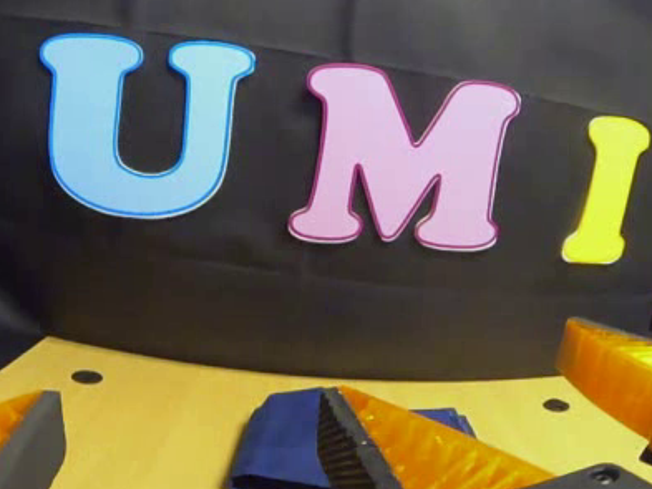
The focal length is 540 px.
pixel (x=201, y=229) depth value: 84.8cm
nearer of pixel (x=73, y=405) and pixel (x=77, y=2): pixel (x=77, y=2)
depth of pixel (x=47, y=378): 85.4cm
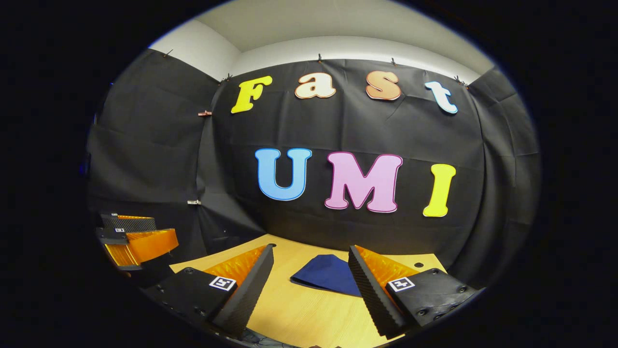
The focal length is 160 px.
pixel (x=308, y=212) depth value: 83.6cm
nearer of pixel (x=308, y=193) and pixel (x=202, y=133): pixel (x=308, y=193)
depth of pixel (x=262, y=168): 90.5cm
